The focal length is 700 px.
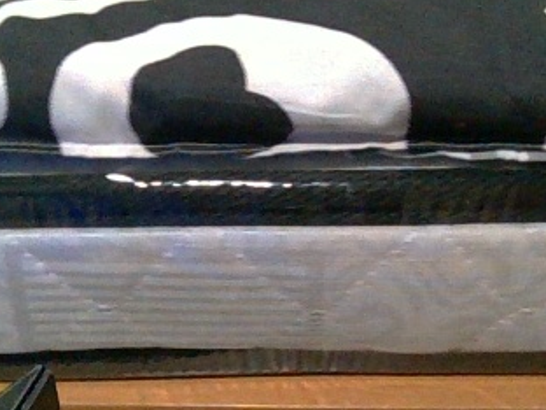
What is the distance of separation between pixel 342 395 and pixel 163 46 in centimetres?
13.8

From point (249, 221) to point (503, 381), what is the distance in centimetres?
11.0

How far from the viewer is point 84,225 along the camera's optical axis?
23.2 centimetres

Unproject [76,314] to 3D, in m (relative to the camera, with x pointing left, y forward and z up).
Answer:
(0.069, 0.245, -0.039)

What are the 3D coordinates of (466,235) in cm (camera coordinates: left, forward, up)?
(-6.5, 23.5, -1.0)

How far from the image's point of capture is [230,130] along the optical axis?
0.232 m

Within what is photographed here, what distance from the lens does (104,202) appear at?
0.751 ft

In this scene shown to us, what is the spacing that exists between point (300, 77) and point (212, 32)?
4.1 cm

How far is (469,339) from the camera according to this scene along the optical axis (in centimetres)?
25.2

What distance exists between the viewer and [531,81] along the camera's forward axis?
0.762 feet

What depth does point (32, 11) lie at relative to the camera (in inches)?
10.61

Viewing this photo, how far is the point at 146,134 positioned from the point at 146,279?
0.163 feet

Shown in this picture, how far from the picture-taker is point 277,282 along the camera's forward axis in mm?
242

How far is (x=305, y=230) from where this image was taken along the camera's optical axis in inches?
9.24

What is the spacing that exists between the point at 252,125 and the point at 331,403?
10.0 cm

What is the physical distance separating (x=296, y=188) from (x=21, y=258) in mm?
96

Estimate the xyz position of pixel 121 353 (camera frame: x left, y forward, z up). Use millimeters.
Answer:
(55, 250, -54)

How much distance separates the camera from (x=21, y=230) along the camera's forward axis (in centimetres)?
23.3
